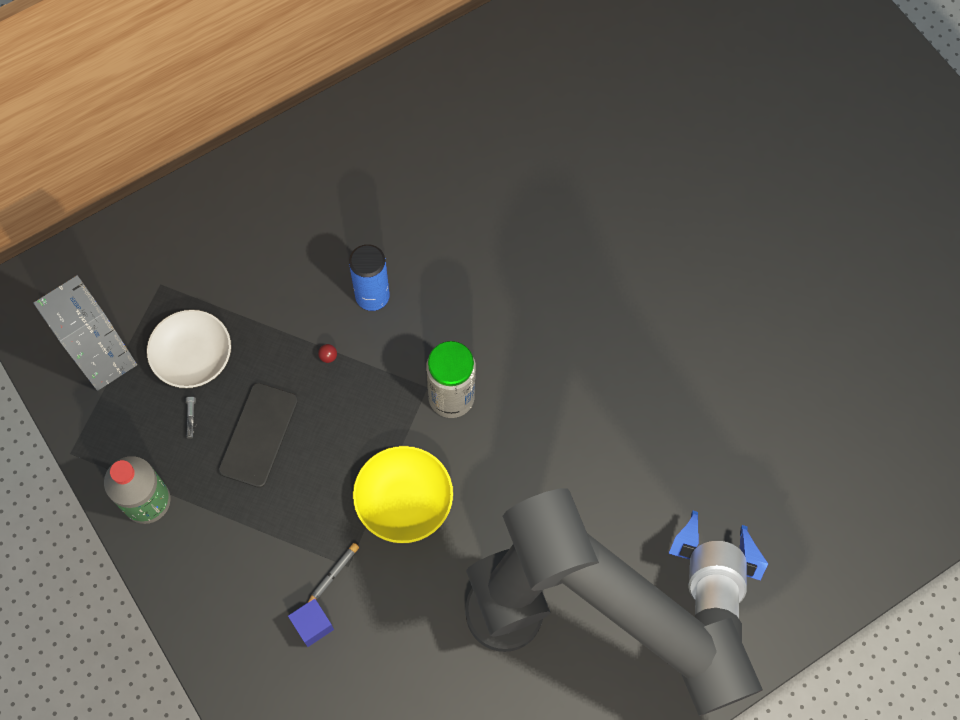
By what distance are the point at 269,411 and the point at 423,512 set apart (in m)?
0.277

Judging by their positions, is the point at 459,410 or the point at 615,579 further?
the point at 459,410

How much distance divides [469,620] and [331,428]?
14.08 inches

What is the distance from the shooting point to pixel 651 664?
188.3 cm

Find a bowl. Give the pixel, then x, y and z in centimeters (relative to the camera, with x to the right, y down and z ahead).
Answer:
[189, 348], at (-44.1, -1.7, 203.5)

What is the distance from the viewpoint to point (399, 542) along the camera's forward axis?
189.9cm

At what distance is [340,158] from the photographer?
2.158m

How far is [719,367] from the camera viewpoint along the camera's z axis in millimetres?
2042

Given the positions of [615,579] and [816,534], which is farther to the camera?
[816,534]

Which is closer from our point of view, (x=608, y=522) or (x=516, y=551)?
(x=516, y=551)

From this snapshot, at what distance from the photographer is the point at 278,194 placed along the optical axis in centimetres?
213.4

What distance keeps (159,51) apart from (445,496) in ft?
2.520

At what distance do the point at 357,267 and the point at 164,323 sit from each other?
1.051 ft

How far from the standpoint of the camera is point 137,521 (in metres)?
1.933

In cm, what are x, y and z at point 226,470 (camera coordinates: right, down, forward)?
(-37.2, 16.2, 196.4)

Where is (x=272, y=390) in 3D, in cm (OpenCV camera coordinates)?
(-31.1, 4.6, 200.9)

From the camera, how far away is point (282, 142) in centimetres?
216.7

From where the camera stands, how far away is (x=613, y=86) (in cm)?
221.4
